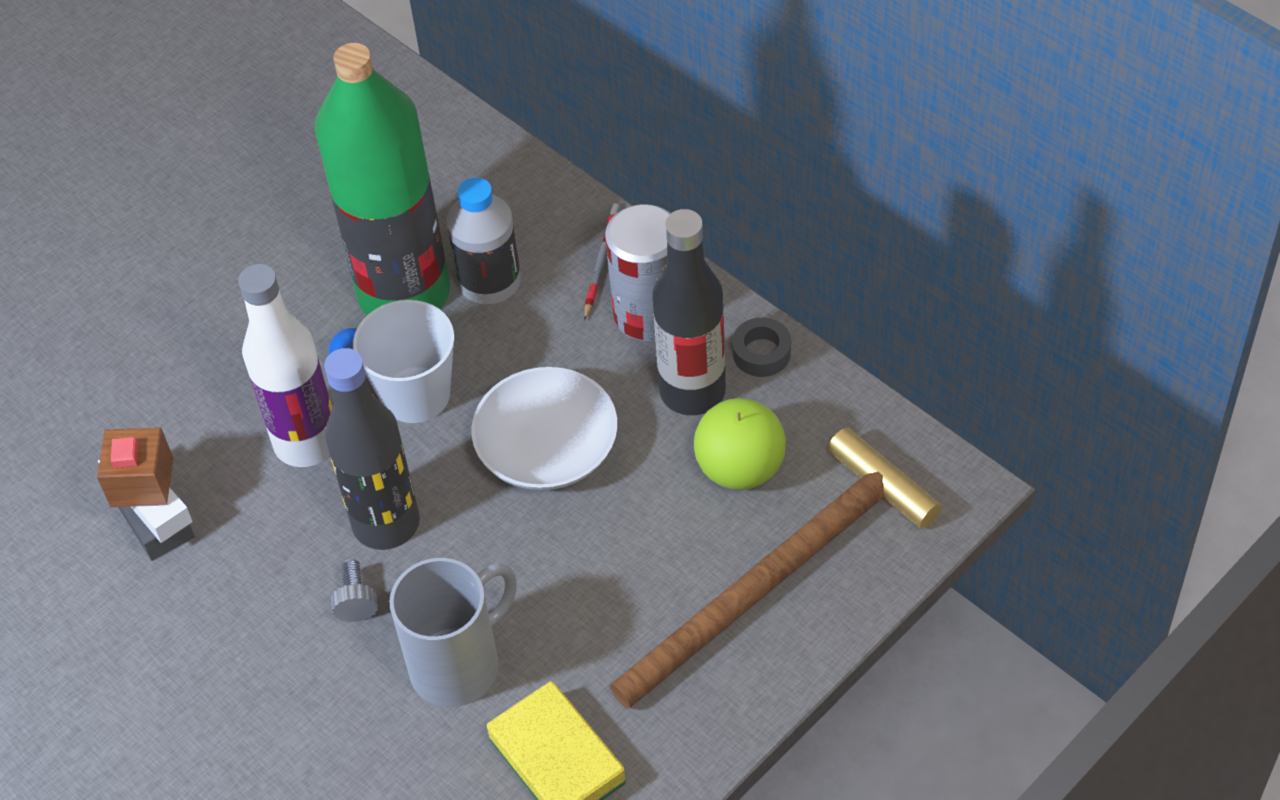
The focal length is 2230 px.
<question>Camera distance of the mug at [442, 611]?</question>
<answer>Roughly 1.84 metres.</answer>
<question>Give an estimate of the distance between the mug at [442, 611] and the bowl at [544, 428].</question>
<answer>Roughly 0.22 metres.</answer>
